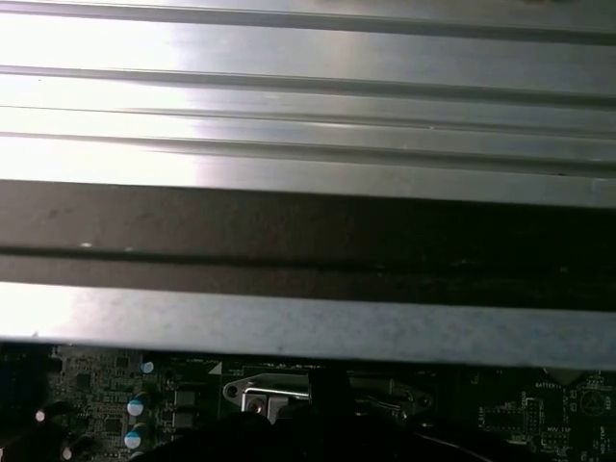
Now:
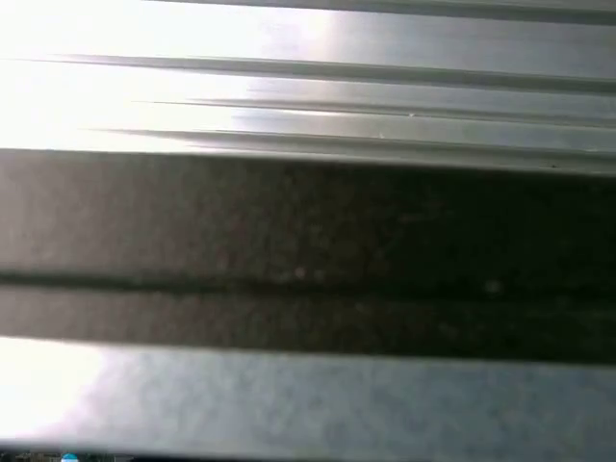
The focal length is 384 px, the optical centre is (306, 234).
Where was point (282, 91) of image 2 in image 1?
[305, 106]
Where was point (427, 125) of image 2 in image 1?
[444, 138]
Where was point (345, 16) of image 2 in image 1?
[364, 34]
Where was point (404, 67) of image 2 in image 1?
[421, 82]
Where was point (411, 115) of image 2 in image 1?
[431, 127]
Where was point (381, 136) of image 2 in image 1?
[400, 148]
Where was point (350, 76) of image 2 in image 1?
[370, 91]
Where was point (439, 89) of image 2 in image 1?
[455, 103]
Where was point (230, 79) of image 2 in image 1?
[255, 94]
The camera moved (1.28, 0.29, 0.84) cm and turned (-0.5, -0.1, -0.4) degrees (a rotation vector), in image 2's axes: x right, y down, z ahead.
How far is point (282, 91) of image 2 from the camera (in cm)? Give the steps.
Same point in image 1: (305, 106)
Lens distortion: small
Corrected for the turn = (305, 106) rotated by (0.5, 0.1, 0.4) degrees = (307, 102)
Shift in x = 307 − 282 = 25 px
Pixels from centre = 307 − 306 = 1 px
Depth = (focal length × move right − pixels from centre × move ahead) ÷ shift = (384 × 1.28 − 1 × 0.84) ÷ 25 = (491.52 − 0.84) ÷ 25 = 490.68 ÷ 25 = 19.6 cm
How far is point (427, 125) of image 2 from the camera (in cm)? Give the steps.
Same point in image 1: (444, 138)
Lens distortion: small
Corrected for the turn = (444, 138) rotated by (0.5, 0.1, 0.4) degrees = (446, 135)
Shift in x = 446 − 427 = 19 px
Pixels from centre = 446 − 306 = 140 px
Depth = (focal length × move right − pixels from centre × move ahead) ÷ shift = (384 × 1.28 − 140 × 0.84) ÷ 19 = (491.52 − 117.6) ÷ 19 = 373.92 ÷ 19 = 19.7 cm
